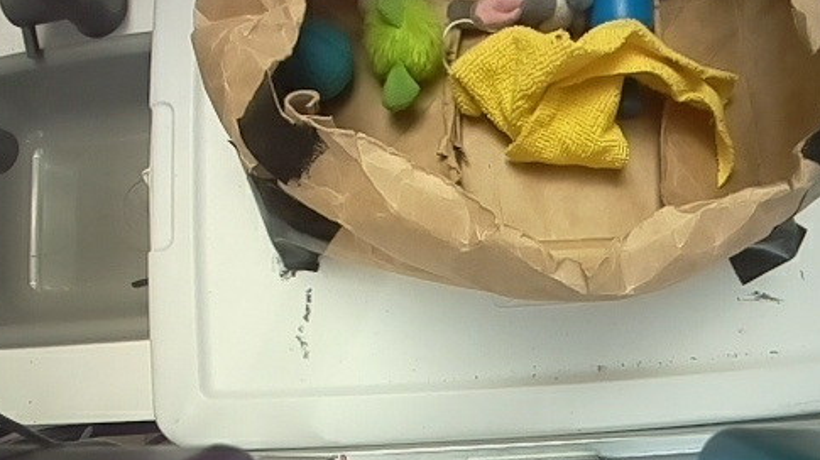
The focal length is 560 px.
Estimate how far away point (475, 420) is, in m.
0.28
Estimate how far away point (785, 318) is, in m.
0.28
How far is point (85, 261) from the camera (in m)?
0.37
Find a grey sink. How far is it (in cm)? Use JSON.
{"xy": [49, 191], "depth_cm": 37.7}
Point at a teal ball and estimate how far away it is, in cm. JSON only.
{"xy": [320, 58], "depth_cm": 26.3}
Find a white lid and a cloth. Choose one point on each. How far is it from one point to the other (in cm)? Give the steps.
White lid: at (540, 352), depth ~ 28.1 cm
Cloth: at (582, 90), depth ~ 24.7 cm
Gap in the image plane ~ 12.1 cm
Depth gap = 28.1 - 24.7 = 3.4 cm
Distance = sqrt(gap in the image plane**2 + depth gap**2) = sqrt(12.1**2 + 3.4**2) = 12.6 cm
